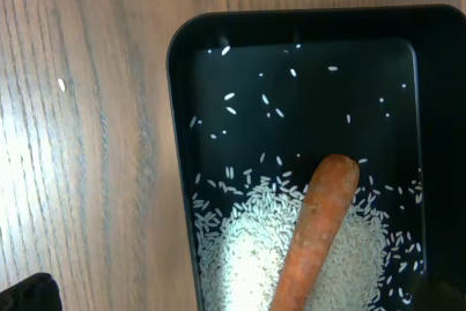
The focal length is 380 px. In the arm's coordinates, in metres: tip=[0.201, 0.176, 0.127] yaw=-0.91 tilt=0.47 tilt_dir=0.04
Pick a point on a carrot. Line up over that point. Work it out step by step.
Carrot: pixel (334, 183)
Going straight down, the gripper lands at: (167, 196)
Error right in the picture: about 0.094 m
Error up in the picture: about 0.010 m
Picture right, in the arm's axes = (cos(yaw), sin(yaw)) = (cos(-0.91), sin(-0.91)) = (0.614, -0.790)
Picture up, in the arm's axes = (-sin(yaw), cos(yaw)) = (0.790, 0.614)
Move = error right * picture right + error up * picture up = 0.094 * (0.614, -0.790) + 0.010 * (0.790, 0.614) = (0.066, -0.068) m
New position = tip + move = (0.201, 0.176) + (0.066, -0.068) = (0.267, 0.108) m
Length of the move = sqrt(0.066^2 + (-0.068)^2) = 0.095 m
Lined up before the move (within 0.02 m)? 0.095 >= 0.02, so no
